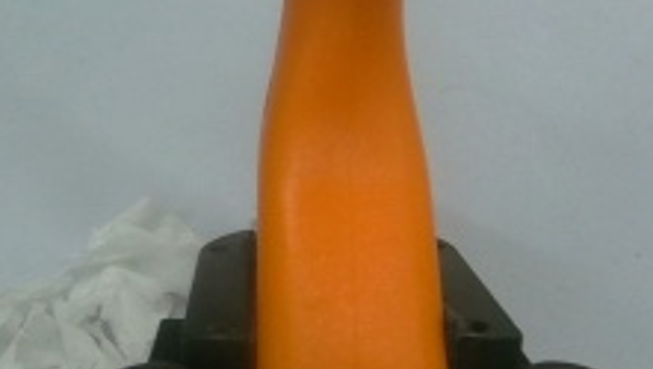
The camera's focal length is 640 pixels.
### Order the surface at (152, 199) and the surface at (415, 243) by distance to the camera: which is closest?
the surface at (415, 243)

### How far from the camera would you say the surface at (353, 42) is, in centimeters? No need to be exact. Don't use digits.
nine centimetres

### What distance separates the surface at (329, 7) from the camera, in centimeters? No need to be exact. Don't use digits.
nine centimetres

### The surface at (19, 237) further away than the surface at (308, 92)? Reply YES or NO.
YES

